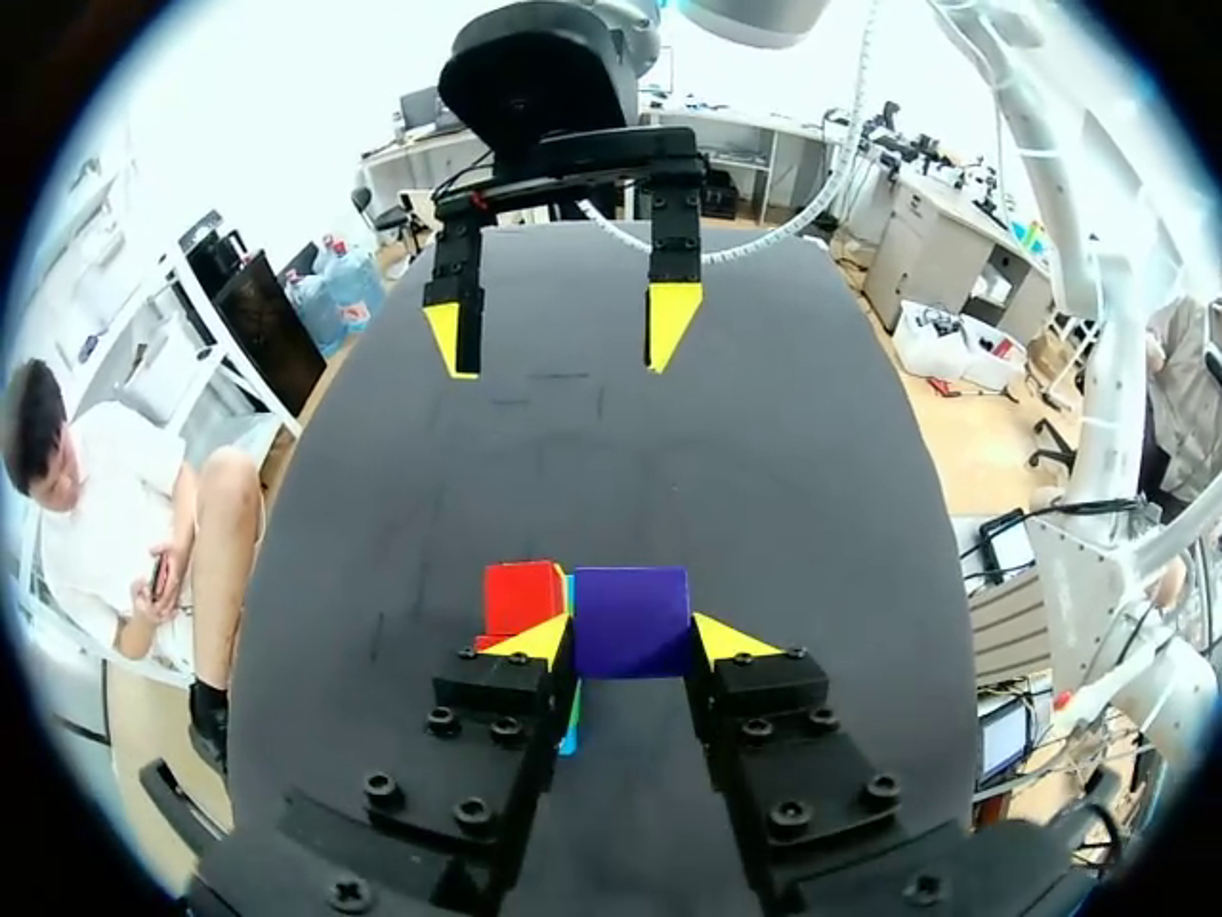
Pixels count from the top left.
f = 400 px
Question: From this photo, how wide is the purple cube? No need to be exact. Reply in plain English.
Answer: Looks like 33 mm.

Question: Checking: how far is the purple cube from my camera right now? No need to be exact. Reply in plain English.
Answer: Around 106 mm.

